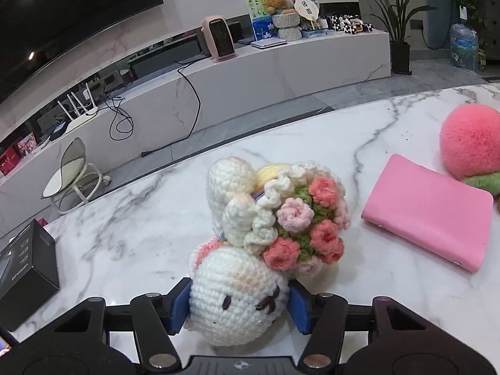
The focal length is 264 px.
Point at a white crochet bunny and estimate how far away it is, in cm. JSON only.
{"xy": [239, 304], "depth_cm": 11.8}
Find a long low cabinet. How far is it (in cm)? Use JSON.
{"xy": [275, 68], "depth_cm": 113.8}
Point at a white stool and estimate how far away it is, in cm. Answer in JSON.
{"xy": [74, 177], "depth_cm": 96.5}
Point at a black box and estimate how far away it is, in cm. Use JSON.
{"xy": [17, 268], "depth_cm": 20.1}
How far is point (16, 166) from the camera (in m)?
1.12
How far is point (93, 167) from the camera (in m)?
1.10
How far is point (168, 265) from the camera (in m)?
0.21
